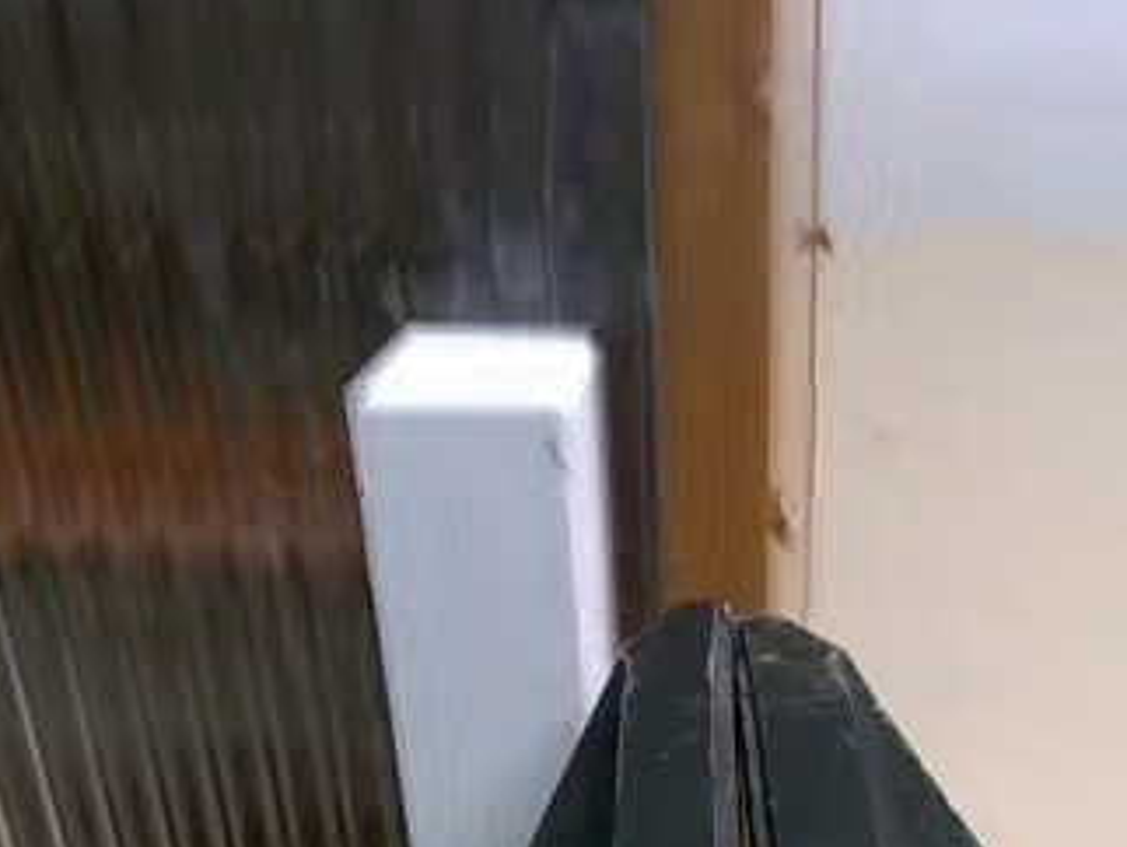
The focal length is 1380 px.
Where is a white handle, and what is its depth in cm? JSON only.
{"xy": [484, 603], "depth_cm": 11.3}
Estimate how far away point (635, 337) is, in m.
0.116
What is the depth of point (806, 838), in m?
0.077
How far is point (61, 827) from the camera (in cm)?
16.8
